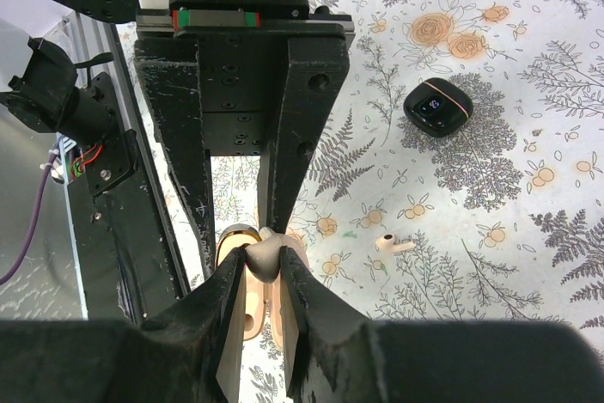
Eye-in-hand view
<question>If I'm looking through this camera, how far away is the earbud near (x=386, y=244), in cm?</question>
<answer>31.0 centimetres</answer>
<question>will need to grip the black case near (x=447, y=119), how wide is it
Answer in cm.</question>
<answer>5.1 centimetres</answer>
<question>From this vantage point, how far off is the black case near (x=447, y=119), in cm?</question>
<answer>31.0 centimetres</answer>
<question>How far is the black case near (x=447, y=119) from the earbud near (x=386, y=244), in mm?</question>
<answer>116 millimetres</answer>
